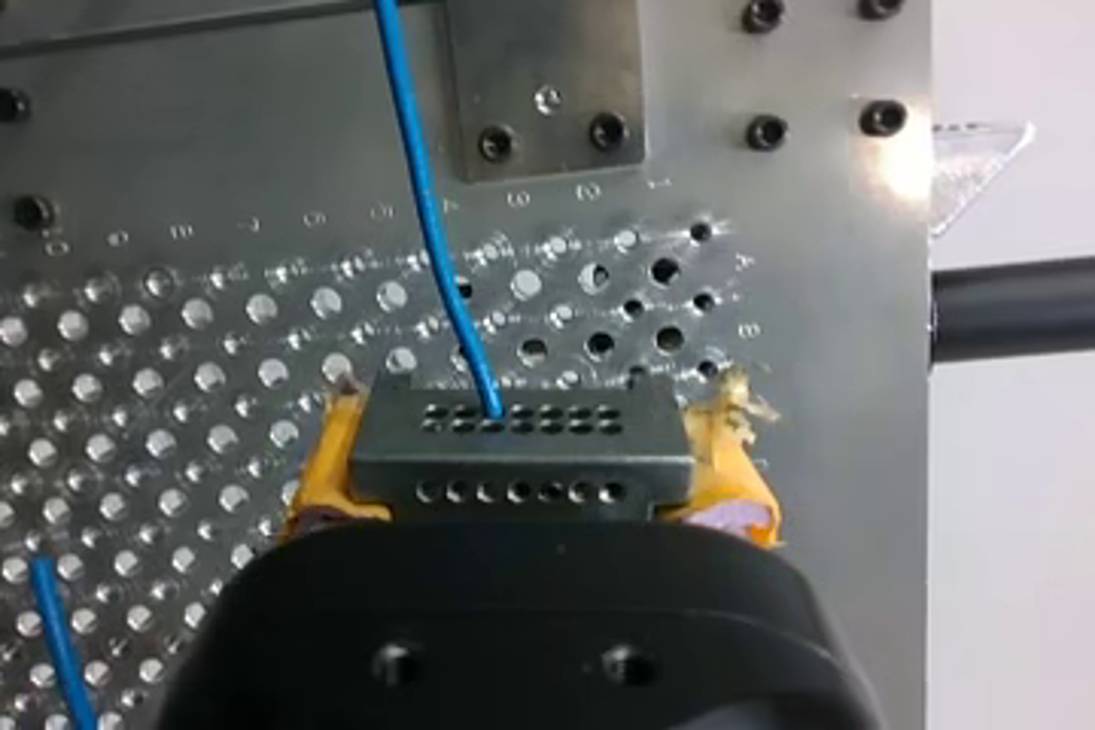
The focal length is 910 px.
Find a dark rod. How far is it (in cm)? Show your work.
Location: (1072, 305)
Endpoints: (1045, 261), (1053, 352)
Apparent size = √((1053 - 1045)² + (352 - 261)²) = 91 px
Actual size ≈ 2.9 cm
Distance from the camera = focal length · actual size / apparent size = 910 · 2.9 / 91 = 29.0 cm
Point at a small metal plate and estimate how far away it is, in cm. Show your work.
Location: (545, 53)
Endpoints: (457, 90), (639, 83)
Apparent size = √((639 - 457)² + (90 - 83)²) = 182 px
Actual size ≈ 5.0 cm
Distance from the camera = focal length · actual size / apparent size = 910 · 5.0 / 182 = 25.0 cm
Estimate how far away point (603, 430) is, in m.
0.119
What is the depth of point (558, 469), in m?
0.113
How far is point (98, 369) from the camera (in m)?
0.286
